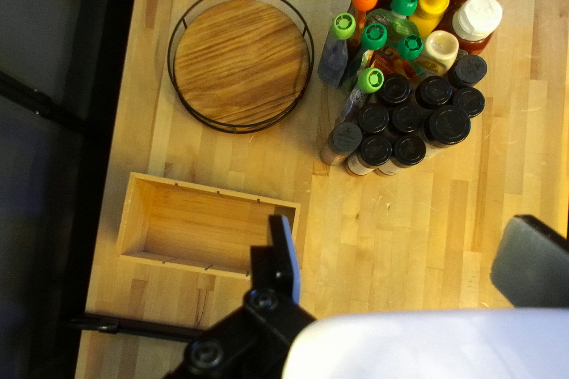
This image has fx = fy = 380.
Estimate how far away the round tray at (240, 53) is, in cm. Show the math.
Real span ≈ 24.7 cm
Edges: (167, 66), (312, 66)
Span in the image = 312 - 167 = 145 px
Distance from the camera = focal length · real span / span in the image = 380 · 24.7 / 145 = 64.7 cm
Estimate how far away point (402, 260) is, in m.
0.62
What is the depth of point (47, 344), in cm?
78.2
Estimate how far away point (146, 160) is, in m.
0.66
